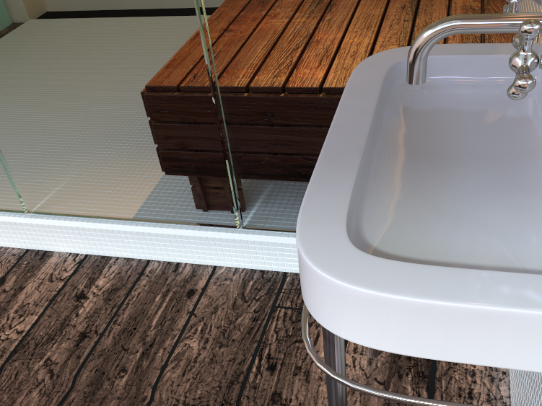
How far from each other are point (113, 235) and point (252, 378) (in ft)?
2.14

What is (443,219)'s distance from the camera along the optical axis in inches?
30.7

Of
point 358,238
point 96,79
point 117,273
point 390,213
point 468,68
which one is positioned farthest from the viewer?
point 117,273

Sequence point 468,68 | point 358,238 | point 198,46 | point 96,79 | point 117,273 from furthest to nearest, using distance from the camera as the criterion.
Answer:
point 117,273
point 96,79
point 198,46
point 468,68
point 358,238

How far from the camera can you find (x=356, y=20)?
134 centimetres

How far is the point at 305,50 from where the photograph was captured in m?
1.40

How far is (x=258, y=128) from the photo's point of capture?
61.2 inches

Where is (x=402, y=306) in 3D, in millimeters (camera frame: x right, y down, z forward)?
(121, 95, 589)

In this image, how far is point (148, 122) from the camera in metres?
1.62

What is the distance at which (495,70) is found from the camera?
3.39 ft

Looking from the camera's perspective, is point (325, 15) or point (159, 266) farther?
point (159, 266)

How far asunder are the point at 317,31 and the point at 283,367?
0.78 m

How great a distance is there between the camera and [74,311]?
5.79ft

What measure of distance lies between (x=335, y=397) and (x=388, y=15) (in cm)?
78

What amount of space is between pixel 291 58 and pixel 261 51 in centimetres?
7

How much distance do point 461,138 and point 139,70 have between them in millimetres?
863

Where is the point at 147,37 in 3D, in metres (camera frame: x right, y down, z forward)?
(-0.28, -0.38, 1.47)

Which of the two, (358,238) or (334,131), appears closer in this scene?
(358,238)

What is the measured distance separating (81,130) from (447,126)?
1.05m

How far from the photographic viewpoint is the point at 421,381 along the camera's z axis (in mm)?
1465

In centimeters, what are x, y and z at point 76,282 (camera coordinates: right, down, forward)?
(-58, 24, 187)

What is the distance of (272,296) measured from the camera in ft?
5.73

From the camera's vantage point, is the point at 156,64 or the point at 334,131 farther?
the point at 156,64
